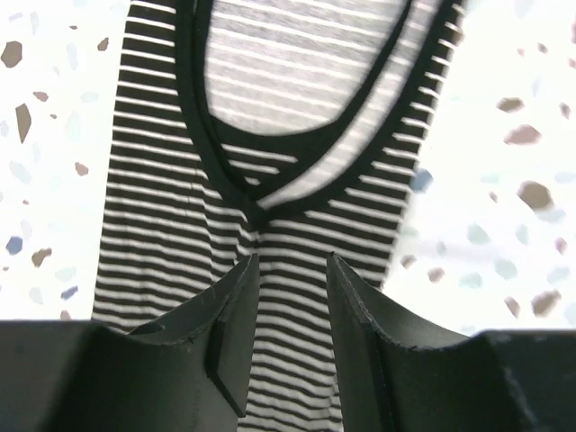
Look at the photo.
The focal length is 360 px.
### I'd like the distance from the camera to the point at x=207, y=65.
22.7 cm

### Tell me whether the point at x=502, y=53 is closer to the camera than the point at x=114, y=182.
Yes

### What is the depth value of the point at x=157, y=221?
24.6 cm

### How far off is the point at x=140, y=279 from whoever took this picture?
25.3 cm

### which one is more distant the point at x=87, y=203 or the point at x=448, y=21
The point at x=87, y=203

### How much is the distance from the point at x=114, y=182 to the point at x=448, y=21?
23.9 cm

